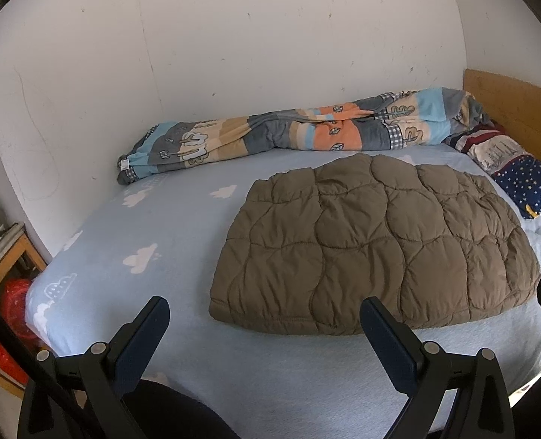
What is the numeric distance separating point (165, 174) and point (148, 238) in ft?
1.503

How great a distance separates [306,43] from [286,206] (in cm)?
108.4

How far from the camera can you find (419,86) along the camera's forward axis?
943mm

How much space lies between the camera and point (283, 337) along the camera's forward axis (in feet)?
0.857

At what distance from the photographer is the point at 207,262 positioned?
15.69 inches

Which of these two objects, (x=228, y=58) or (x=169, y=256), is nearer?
(x=169, y=256)

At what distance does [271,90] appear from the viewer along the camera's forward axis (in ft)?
3.620

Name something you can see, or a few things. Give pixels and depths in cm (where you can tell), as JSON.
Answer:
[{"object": "rolled patchwork duvet", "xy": [286, 136], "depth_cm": 80.5}, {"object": "brown quilted padded garment", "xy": [375, 244], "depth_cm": 24.8}, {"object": "wooden shelf", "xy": [8, 259]}]

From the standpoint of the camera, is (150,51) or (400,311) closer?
(400,311)

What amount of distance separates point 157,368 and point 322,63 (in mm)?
1332

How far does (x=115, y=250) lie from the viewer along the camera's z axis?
0.482 meters

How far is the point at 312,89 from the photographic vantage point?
107.9 centimetres

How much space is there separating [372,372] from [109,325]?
409mm

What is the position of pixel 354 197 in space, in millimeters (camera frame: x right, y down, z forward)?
(116, -31, 302)

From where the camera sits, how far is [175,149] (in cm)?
85.7

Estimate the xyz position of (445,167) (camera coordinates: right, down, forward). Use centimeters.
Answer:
(32.8, -10.3, 33.5)

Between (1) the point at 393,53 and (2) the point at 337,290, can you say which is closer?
(2) the point at 337,290

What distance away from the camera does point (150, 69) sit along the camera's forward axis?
1013 mm
